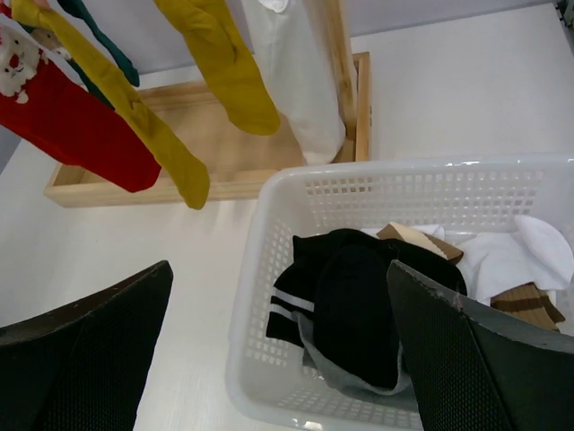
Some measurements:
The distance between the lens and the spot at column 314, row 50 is 32.7 centimeters.
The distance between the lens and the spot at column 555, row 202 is 35.6 centimeters.
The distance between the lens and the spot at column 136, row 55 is 80.4 centimeters.
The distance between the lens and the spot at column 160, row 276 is 13.5 centimeters.
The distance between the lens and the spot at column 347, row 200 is 42.8 centimeters.
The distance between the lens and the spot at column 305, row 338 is 36.6 centimeters.
